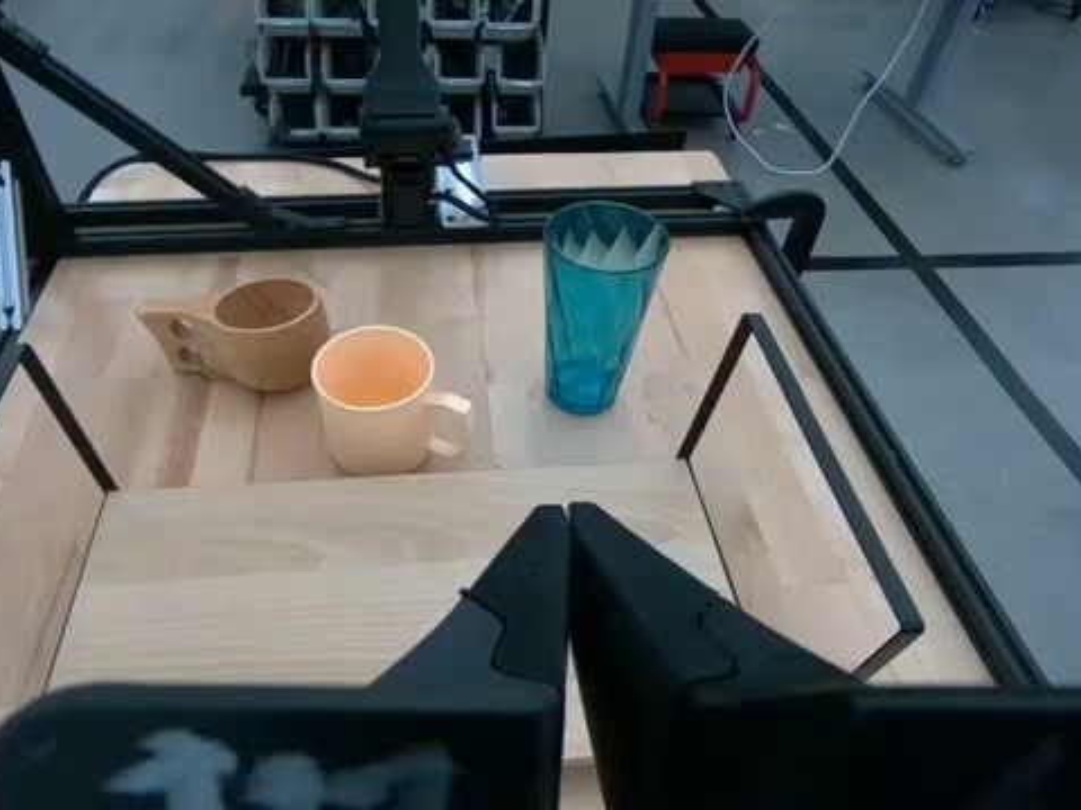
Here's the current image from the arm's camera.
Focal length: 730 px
(1) Which edge of the photo, right or left, is the tan mug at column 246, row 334 nearer to?
[A] right [B] left
Solution: B
(2) If I drag the tan mug straight away from the pale handle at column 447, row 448, which way does it move in the image, right or left?
[A] left [B] right
Solution: A
(3) Using screen coordinates where y increases downward, is the dy needed to move a cursor from the pale handle to the blue cup negative or positive?
[A] positive [B] negative
Solution: B
